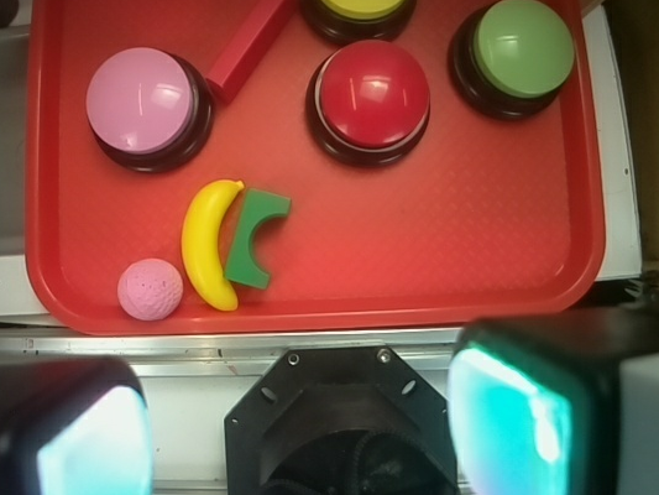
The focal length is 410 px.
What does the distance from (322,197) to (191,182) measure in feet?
0.313

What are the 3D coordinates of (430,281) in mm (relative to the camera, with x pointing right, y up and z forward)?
(74, -25, 301)

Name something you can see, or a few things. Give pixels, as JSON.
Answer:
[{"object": "red block", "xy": [254, 40]}]

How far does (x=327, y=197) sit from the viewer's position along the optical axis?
295mm

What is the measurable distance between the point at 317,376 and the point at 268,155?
15.9 cm

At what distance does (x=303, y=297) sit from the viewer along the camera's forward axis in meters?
0.294

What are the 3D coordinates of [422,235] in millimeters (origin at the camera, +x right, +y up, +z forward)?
(68, 8, 301)

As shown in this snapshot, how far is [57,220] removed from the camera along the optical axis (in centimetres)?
28.2

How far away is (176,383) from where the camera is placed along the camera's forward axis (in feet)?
0.955

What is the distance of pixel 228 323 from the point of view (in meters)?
0.281

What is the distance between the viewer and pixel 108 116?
9.92 inches

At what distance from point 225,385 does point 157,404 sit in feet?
0.170

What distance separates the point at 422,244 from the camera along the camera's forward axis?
30.1 cm

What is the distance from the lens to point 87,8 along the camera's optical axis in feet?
0.933

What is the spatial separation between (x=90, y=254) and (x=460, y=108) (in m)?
0.293
